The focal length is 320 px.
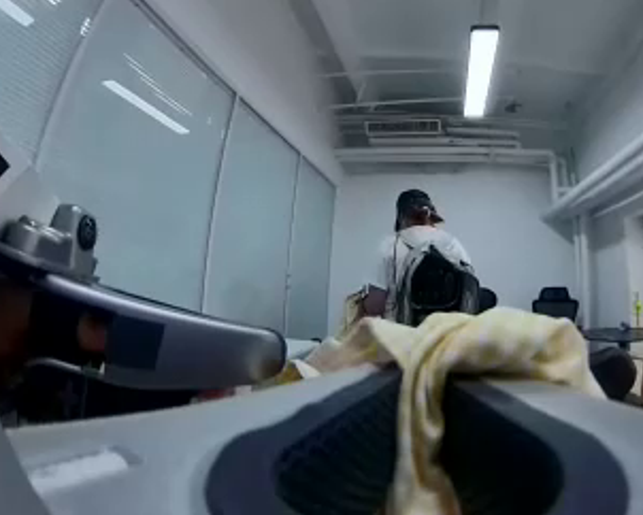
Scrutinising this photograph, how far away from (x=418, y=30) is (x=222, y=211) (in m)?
2.514

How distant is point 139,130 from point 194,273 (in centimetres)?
93.9

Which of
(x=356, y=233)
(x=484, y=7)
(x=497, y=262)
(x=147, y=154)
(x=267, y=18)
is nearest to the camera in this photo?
(x=147, y=154)

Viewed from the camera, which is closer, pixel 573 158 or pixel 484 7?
pixel 484 7

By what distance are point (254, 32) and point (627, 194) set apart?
3.946m

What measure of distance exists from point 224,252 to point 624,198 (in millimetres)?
3820

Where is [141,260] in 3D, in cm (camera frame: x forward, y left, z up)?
(179.6, 100.6, -3.7)

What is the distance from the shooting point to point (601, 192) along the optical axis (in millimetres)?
2287

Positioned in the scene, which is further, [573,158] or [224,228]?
[573,158]

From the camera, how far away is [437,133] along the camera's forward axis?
360.5cm

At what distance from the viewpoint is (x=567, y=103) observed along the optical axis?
2.975 meters

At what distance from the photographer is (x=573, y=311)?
9.672 ft

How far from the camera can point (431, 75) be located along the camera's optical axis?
3201 mm

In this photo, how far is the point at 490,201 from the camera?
388.5 cm

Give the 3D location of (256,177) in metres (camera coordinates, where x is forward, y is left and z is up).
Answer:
(2.737, 0.566, 0.662)

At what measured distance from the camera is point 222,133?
2.284 meters

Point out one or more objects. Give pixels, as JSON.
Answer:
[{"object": "person", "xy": [416, 239]}, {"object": "cloth", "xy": [418, 490]}]

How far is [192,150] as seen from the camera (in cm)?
205.0
